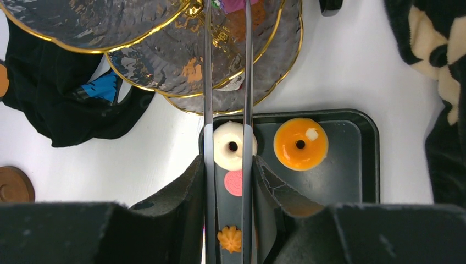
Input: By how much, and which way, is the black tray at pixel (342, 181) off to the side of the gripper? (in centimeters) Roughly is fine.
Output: right by 16 cm
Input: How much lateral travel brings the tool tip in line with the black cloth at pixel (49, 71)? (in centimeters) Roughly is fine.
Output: left by 26 cm
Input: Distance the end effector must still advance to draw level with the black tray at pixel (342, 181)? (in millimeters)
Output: 75 mm
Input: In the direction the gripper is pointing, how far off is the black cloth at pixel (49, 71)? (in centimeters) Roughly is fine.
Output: 20 cm
